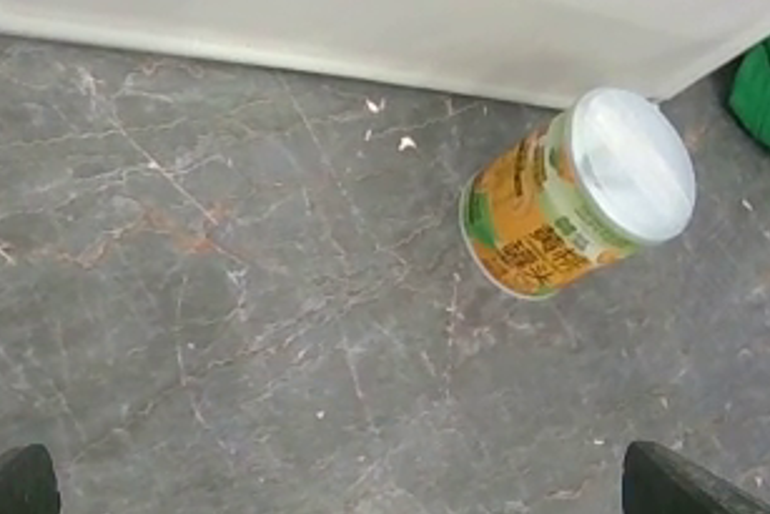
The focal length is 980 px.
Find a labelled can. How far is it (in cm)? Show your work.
Position in the image: (598, 181)
Opposite edges: (470, 245), (680, 140)
Apparent size = √((680 − 470)² + (245 − 140)²) = 235 px
Actual size ≈ 10.9 cm
Distance = focal length × actual size ÷ apparent size = 980 × 10.9 ÷ 235 = 45.5 cm
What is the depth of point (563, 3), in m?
0.441
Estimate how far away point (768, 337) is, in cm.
59.7
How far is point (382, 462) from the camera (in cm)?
42.4
